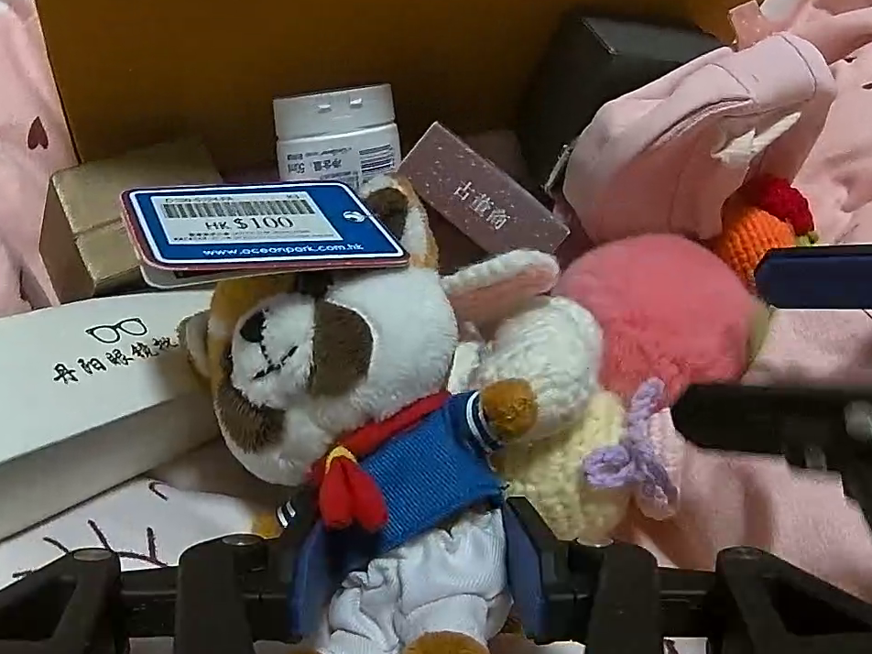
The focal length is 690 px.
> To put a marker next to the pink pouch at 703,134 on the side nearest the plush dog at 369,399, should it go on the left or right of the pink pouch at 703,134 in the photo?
left
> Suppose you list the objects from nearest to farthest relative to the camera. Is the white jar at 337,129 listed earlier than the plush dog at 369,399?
no
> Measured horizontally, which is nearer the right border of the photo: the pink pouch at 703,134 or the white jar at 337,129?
the pink pouch
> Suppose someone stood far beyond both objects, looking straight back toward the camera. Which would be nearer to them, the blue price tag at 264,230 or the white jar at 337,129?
the white jar
